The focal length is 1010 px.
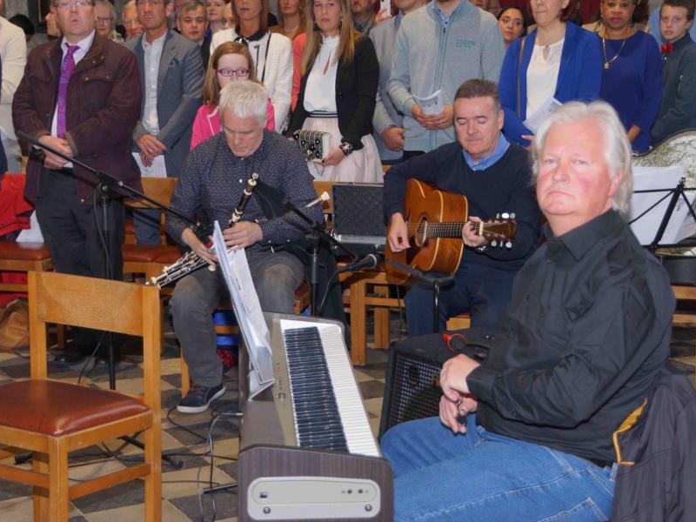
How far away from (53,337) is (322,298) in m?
2.01

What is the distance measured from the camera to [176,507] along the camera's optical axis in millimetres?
3338

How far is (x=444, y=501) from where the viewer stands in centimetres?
205

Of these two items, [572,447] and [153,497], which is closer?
[572,447]

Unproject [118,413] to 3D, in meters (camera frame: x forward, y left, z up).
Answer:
(2.87, 0.65, -0.43)

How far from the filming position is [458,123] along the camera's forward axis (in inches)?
161

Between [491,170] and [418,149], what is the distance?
3.88 ft

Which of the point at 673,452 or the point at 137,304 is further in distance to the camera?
the point at 137,304

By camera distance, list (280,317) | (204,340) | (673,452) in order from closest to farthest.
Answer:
(673,452), (280,317), (204,340)

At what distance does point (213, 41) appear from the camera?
19.5ft

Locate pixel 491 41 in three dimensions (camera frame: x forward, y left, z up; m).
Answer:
(5.12, -0.73, 1.12)

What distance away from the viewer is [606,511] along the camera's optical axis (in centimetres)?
206

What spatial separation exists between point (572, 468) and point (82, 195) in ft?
11.1

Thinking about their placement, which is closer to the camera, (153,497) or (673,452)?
(673,452)

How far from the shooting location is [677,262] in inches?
180

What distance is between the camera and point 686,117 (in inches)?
235

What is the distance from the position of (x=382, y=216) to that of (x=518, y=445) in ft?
9.36

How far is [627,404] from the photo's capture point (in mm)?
2049

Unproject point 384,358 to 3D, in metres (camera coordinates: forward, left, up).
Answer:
(5.28, -0.19, -0.51)

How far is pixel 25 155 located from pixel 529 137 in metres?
3.86

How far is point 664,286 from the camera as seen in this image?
6.71ft

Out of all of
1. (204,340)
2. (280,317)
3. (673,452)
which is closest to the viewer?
(673,452)

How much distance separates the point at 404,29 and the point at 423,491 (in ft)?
11.8
